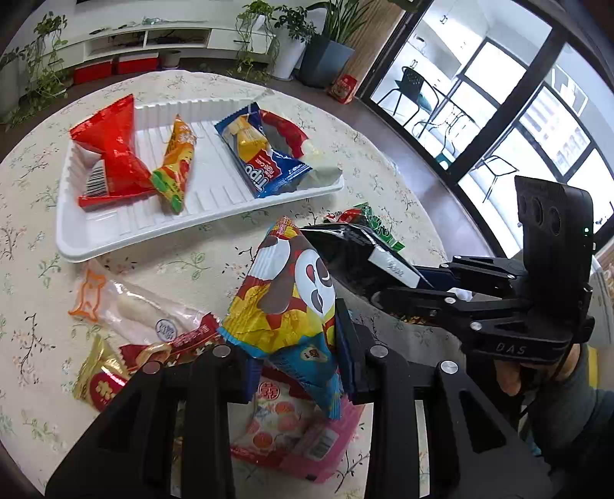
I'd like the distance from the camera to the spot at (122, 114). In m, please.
0.149 m

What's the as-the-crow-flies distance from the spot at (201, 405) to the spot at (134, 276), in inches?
5.1 in

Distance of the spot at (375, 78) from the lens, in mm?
2084 mm

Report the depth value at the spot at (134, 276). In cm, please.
14.1 cm

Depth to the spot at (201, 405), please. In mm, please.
52 mm

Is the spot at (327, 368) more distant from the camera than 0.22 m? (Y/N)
N

